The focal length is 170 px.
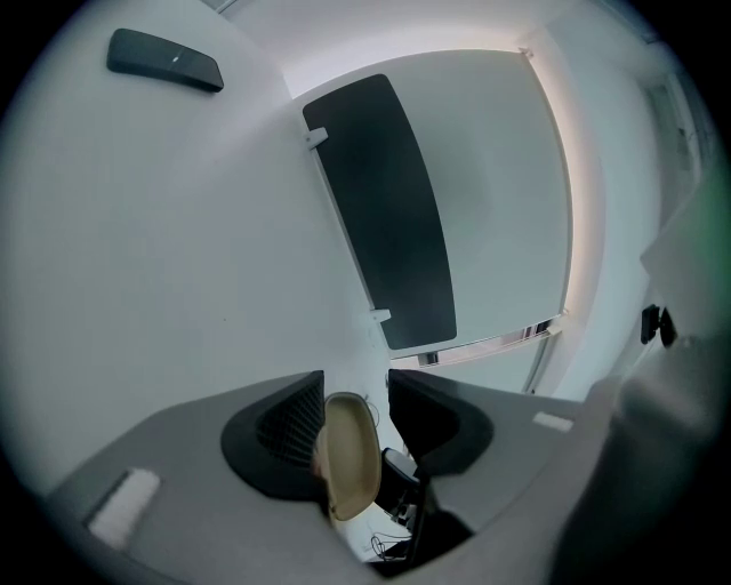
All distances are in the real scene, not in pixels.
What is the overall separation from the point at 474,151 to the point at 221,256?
726mm

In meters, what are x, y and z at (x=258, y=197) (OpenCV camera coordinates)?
(-0.125, -0.111, 0.174)

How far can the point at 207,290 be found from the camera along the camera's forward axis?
0.10 meters

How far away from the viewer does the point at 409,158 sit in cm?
34.0

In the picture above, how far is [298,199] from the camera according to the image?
10.44 inches

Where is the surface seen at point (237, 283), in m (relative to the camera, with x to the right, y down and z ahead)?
(-0.110, -0.005, 0.131)

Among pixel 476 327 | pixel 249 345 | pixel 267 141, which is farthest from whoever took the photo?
pixel 476 327

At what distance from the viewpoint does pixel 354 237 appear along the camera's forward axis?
44.7 centimetres

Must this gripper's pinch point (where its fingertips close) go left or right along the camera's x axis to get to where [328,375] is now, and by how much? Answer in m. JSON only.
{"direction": "left", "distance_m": 0.059}

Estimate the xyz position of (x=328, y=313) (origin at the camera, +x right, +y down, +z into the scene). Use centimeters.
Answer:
(-5.8, 4.0, 28.2)

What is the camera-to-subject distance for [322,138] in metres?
0.34

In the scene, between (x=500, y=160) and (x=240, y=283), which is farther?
(x=500, y=160)

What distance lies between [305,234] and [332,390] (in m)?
0.25

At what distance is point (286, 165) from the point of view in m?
0.24

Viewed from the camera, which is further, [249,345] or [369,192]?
[369,192]

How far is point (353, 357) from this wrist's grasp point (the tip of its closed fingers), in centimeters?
24.4

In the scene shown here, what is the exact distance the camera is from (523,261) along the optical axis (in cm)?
55.8

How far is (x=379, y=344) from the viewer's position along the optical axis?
21.53 inches

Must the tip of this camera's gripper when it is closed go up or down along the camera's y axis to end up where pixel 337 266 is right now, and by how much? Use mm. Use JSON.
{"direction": "up", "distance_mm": 102}

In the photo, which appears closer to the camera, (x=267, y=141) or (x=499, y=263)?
(x=267, y=141)

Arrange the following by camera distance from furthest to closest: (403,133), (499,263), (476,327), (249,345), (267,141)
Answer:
(476,327) > (499,263) > (403,133) > (267,141) > (249,345)

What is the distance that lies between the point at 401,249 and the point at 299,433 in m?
0.43

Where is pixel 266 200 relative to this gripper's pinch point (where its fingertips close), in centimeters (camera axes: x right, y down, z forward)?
(-13.0, -16.7, 7.8)

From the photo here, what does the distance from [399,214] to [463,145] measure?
0.38 metres

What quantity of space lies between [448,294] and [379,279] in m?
0.20

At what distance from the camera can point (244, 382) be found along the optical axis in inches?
4.49

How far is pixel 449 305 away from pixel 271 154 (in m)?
0.55
